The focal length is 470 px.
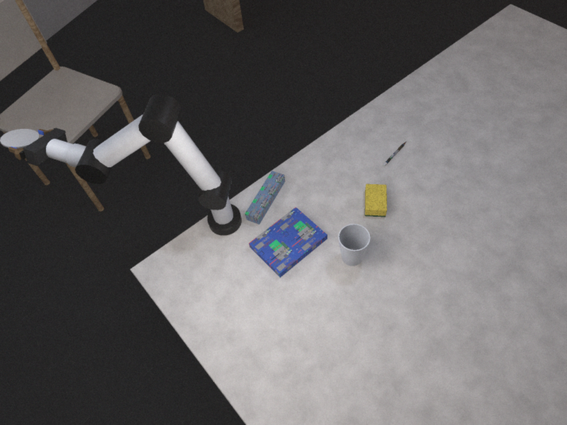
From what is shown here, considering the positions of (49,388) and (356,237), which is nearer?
(356,237)

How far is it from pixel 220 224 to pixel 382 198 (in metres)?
0.50

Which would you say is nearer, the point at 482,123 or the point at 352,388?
the point at 352,388

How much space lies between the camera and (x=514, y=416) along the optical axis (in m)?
1.10

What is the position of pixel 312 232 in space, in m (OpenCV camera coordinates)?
(0.088, 0.060, 1.395)

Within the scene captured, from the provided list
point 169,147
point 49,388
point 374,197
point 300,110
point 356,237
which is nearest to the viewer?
point 169,147

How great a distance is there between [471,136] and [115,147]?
1.16 meters

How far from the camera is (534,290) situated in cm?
127.1

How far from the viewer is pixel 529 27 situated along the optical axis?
1907 millimetres

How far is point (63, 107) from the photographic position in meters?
2.10

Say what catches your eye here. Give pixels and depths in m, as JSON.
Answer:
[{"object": "cup", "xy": [353, 241], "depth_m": 1.358}, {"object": "box", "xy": [288, 241], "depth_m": 1.383}, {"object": "coaster", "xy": [19, 138], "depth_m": 1.255}]

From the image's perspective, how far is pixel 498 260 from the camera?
52.34 inches

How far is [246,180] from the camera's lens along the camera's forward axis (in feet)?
7.79

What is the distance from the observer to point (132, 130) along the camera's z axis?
1115mm

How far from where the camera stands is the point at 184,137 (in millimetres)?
1152

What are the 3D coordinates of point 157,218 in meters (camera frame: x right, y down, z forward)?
(-0.615, 0.029, 2.281)

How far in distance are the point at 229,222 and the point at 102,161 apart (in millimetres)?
418

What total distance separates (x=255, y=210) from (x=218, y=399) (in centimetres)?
81.1
